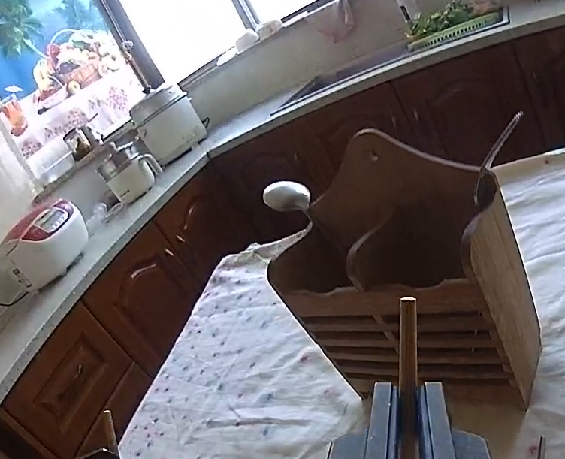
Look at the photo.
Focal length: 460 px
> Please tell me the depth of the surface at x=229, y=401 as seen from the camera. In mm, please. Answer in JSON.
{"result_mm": 447}
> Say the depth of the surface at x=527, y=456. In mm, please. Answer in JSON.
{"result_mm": 227}
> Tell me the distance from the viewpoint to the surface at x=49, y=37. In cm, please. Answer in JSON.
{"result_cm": 194.3}
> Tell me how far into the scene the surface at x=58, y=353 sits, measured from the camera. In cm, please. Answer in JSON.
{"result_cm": 104.1}
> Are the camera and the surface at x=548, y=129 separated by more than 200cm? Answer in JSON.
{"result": false}
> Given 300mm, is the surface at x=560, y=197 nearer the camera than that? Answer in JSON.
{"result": false}
